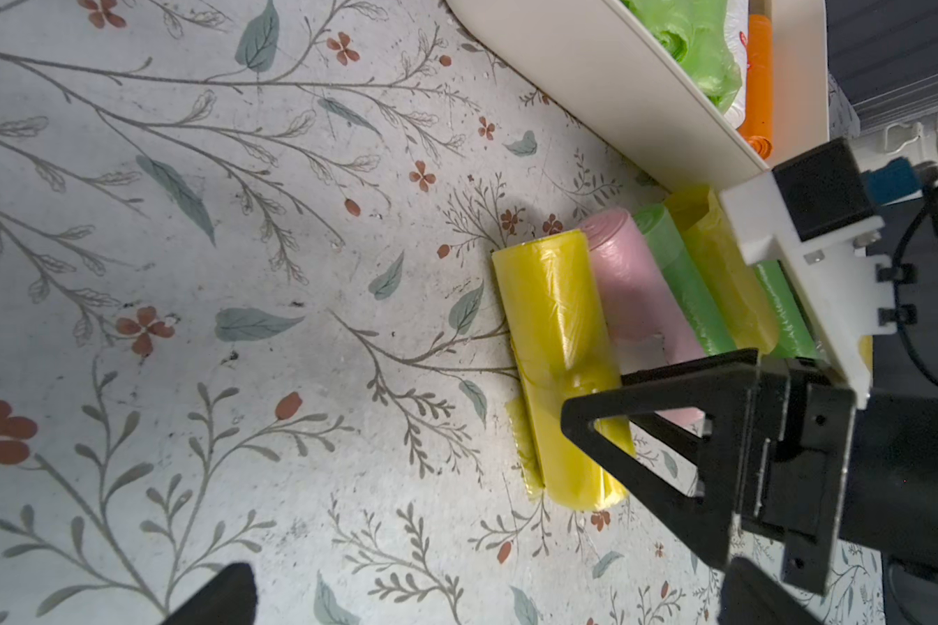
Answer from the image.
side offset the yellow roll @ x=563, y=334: right: 3.8 centimeters
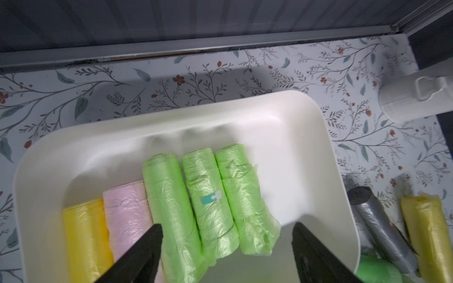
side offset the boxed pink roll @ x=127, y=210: left: 11.5 centimeters
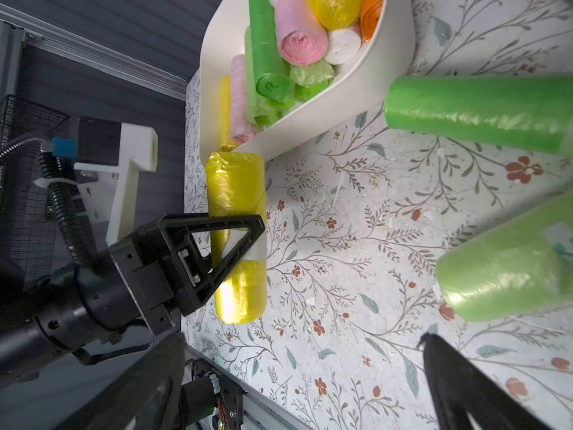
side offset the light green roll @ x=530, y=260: right: 12.3 centimeters
